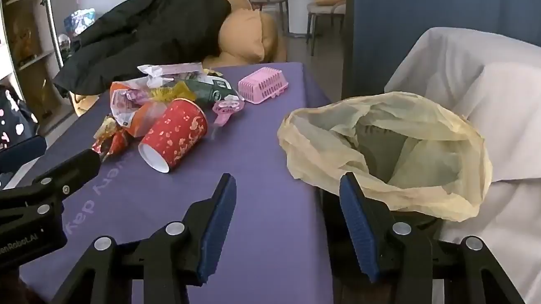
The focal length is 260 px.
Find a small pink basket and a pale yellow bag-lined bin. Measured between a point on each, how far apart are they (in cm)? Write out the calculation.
Small pink basket: at (263, 85), depth ~ 43.1 cm
Pale yellow bag-lined bin: at (386, 152), depth ~ 40.5 cm
Gap across the image ~ 23.7 cm
Depth gap = 43.1 - 40.5 = 2.6 cm
Straight-line distance = sqrt(gap across the image**2 + depth gap**2) = sqrt(23.7**2 + 2.6**2) = 23.8 cm
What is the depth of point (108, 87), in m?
0.564
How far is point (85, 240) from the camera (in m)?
0.193
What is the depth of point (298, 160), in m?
0.264
